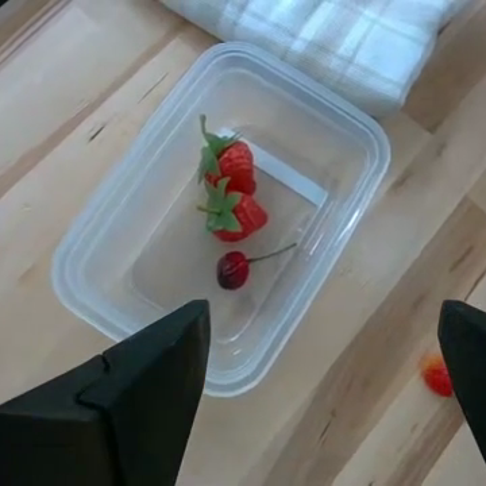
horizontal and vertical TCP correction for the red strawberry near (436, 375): right: 3.1 in and down: 4.5 in
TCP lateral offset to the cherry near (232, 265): left: 1.9 in
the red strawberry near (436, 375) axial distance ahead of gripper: 5.2 in
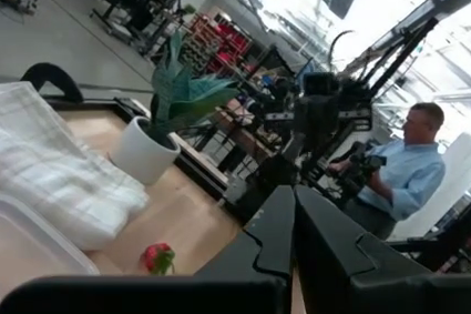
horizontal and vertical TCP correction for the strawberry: left: 5.6 in and down: 8.8 in
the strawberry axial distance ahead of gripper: 10.6 in
